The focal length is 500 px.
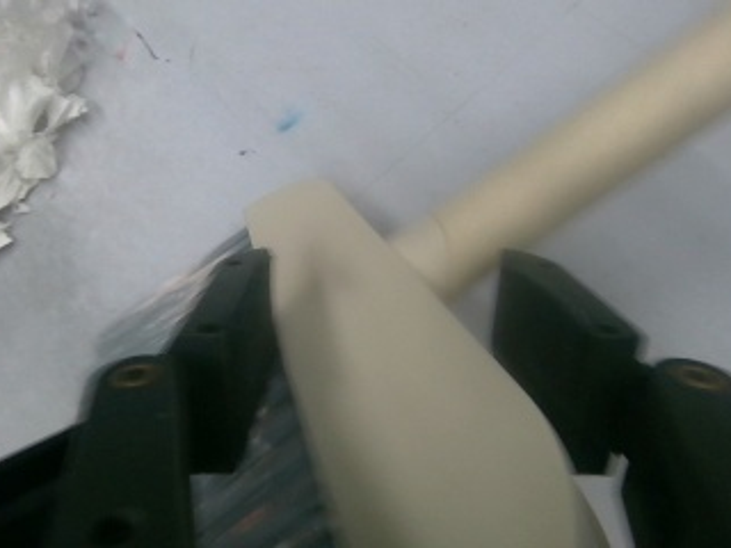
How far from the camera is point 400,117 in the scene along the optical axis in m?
0.199

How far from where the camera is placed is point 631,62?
0.638ft

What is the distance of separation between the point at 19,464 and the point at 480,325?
0.460 feet

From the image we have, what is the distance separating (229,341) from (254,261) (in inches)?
1.10

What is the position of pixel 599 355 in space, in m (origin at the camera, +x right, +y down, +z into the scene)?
(0.034, 0.012, 0.074)

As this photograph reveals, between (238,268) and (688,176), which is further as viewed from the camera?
(688,176)

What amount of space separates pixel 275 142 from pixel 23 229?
11.3 cm

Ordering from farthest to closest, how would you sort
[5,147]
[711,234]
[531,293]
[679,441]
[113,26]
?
1. [113,26]
2. [5,147]
3. [711,234]
4. [531,293]
5. [679,441]

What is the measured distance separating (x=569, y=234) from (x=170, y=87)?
17.8cm

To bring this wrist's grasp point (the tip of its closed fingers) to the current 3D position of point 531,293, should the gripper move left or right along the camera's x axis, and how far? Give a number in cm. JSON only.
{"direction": "right", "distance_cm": 2.6}

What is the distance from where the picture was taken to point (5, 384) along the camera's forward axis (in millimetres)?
182

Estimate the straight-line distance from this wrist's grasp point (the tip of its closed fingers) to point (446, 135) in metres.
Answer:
0.106

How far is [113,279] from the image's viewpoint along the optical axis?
19.0 cm

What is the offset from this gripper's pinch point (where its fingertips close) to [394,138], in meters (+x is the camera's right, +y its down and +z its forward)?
(0.007, -0.062, 0.083)

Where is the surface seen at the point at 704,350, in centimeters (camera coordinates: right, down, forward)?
(10.7, 2.4, 16.0)

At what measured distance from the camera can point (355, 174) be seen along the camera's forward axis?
19.3 centimetres

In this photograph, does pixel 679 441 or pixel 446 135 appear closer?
pixel 679 441

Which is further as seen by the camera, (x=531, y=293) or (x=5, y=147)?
(x=5, y=147)

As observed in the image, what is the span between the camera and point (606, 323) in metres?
0.077

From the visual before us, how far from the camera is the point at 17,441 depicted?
175mm

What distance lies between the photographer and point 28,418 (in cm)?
17.7

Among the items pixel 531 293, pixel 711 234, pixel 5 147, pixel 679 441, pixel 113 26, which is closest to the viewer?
pixel 679 441

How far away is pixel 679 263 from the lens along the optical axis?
16.9cm

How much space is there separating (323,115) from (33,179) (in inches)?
5.07

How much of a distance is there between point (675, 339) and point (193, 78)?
213mm

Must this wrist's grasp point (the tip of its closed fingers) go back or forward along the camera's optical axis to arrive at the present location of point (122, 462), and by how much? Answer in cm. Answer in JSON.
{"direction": "back", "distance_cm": 5.9}

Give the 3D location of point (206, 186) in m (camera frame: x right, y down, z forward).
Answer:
(-0.065, -0.036, 0.199)
